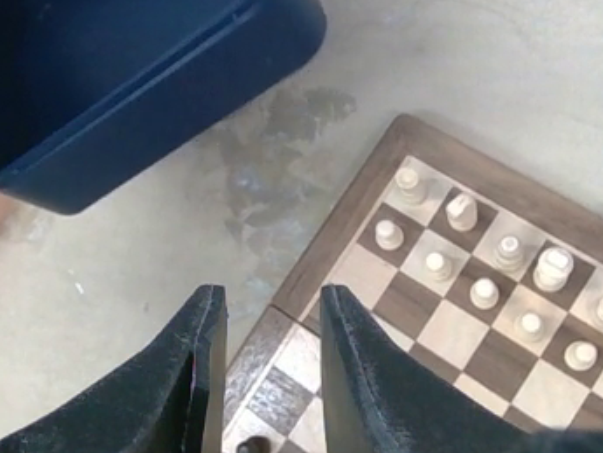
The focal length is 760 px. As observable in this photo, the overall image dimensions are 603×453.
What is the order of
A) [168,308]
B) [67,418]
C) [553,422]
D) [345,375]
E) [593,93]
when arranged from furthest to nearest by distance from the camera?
[168,308] → [593,93] → [553,422] → [345,375] → [67,418]

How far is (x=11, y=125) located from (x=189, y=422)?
0.356m

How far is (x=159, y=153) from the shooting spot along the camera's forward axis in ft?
1.226

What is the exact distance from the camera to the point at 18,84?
435mm

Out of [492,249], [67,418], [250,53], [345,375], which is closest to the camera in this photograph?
[67,418]

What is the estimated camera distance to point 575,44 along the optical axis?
482mm

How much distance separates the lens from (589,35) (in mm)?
482

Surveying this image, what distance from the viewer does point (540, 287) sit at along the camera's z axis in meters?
0.425

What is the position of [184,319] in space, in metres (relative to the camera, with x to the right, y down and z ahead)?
(-0.019, 0.015, 0.123)

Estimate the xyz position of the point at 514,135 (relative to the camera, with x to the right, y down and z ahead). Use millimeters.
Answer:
(133, -57, 478)

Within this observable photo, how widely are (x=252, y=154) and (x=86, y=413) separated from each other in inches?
17.26

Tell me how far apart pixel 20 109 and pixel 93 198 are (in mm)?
84

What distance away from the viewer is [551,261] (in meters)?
0.381

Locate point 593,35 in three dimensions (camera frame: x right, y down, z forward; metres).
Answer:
(0.183, -0.120, 0.481)

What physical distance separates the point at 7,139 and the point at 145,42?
0.297 ft

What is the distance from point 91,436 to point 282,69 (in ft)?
0.968

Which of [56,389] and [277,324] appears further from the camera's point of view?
[56,389]

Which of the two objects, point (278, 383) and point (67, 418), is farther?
point (278, 383)

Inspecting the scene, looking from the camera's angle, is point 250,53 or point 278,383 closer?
point 250,53

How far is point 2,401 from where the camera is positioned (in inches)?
20.38

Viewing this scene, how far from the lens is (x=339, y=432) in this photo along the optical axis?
0.107 meters

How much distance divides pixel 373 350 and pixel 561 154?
396mm

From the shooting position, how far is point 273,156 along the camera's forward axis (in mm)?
513
